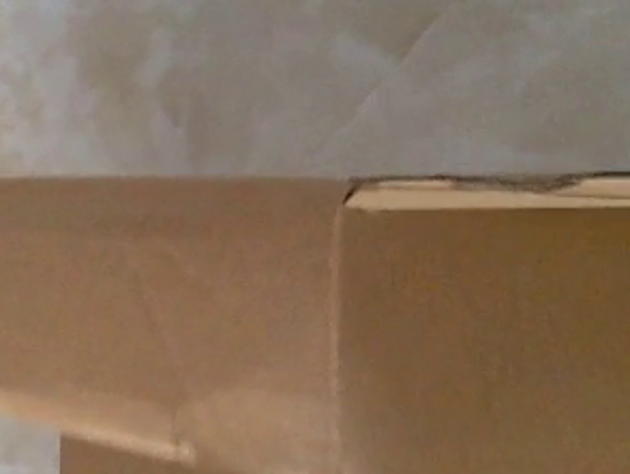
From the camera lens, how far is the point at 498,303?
0.132 metres

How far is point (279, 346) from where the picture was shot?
13.5 cm

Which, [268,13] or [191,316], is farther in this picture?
[268,13]

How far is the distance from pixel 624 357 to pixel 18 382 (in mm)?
109

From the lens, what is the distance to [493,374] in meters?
0.132

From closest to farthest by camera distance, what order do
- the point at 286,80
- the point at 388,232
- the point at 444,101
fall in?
the point at 388,232 → the point at 444,101 → the point at 286,80

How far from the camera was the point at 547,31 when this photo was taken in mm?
268

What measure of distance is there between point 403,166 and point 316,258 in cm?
16.1

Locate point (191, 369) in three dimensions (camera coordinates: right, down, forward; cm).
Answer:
(-2.1, 2.3, 14.2)

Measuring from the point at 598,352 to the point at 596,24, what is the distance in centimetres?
15.7

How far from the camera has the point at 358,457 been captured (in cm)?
13.1

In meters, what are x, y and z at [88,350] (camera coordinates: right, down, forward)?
(-0.042, 0.021, 0.152)

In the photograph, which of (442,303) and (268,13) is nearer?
(442,303)

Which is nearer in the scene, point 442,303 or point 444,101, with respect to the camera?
point 442,303

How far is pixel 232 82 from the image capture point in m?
0.322

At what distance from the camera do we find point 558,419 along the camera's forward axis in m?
0.133

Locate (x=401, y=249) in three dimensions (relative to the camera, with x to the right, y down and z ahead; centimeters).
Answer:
(1.3, 0.2, 13.1)

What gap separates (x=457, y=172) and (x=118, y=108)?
0.487ft

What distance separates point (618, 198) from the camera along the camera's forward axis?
134 mm

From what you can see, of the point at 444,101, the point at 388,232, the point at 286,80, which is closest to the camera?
the point at 388,232

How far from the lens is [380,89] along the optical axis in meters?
0.294

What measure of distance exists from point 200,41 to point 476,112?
115 millimetres

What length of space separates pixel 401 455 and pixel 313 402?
1.6 centimetres
